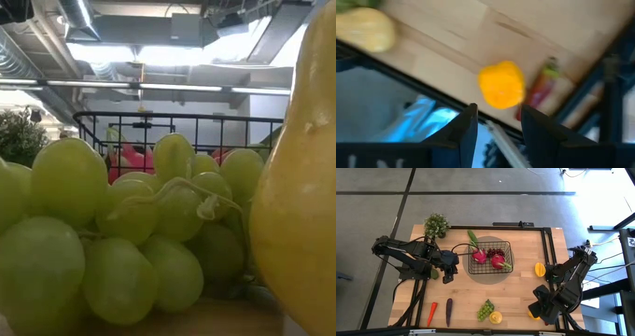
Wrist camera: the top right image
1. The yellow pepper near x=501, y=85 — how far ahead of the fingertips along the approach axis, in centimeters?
About 10.7cm.
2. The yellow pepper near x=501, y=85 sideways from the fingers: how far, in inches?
Something like 0.6in to the right.
